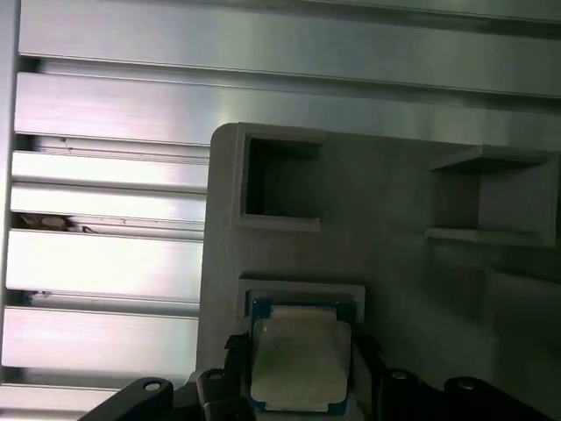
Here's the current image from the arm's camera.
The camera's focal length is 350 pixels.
From the spot at pixel (x=212, y=32) to the cpu near (x=300, y=363) it is 16.4 centimetres.
Relative to the camera, the cpu near (x=300, y=363) sits at a depth of 14.6 centimetres.
The spot at pixel (x=406, y=51) is at a depth of 17.8 centimetres.
The camera sees the spot at pixel (x=529, y=154) at a depth of 13.4 centimetres.
